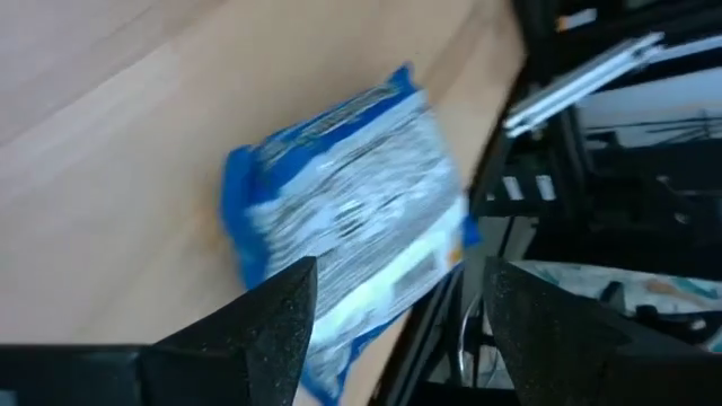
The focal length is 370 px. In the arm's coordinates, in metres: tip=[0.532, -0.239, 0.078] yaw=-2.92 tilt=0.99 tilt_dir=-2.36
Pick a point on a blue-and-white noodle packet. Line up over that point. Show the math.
Blue-and-white noodle packet: at (344, 214)
Going straight down, the gripper lands at: (332, 267)
Error right in the image ≈ 0.006 m
Error up in the image ≈ 0.019 m
Image right, in the arm's axes = (cos(yaw), sin(yaw)) = (cos(-2.92), sin(-2.92)) = (-0.976, -0.220)
Image up, in the arm's axes = (-sin(yaw), cos(yaw)) = (0.220, -0.976)
Move = error right × image right + error up × image up = 0.006 × (-0.976, -0.220) + 0.019 × (0.220, -0.976) = (-0.002, -0.020) m
Goal = tip + move = (0.532, -0.239) + (-0.002, -0.020) = (0.530, -0.259) m
Distance to move = √((-0.002)² + (-0.020)²) = 0.02010 m
Lined up before the move (within 0.02 m)? 0.02010 ≥ 0.02, so no
